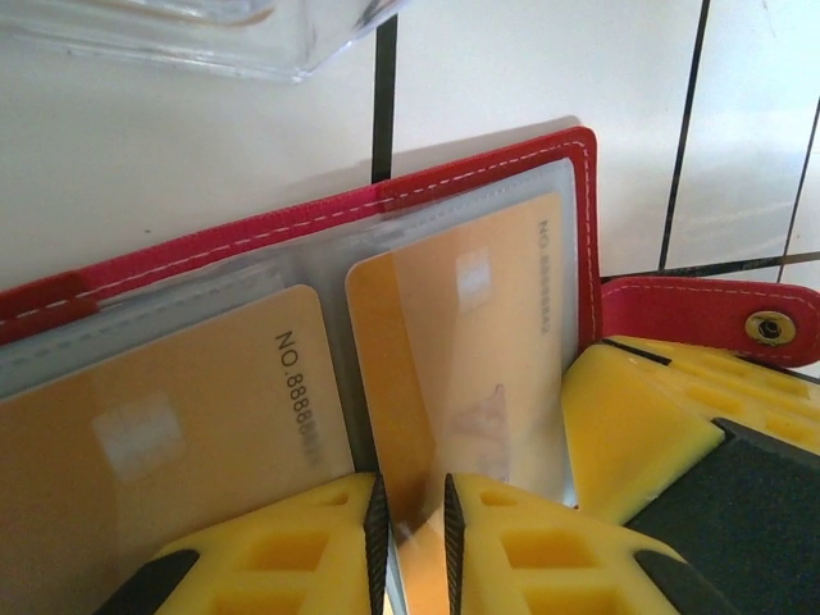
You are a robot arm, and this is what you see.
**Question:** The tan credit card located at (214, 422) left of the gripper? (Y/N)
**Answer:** Y

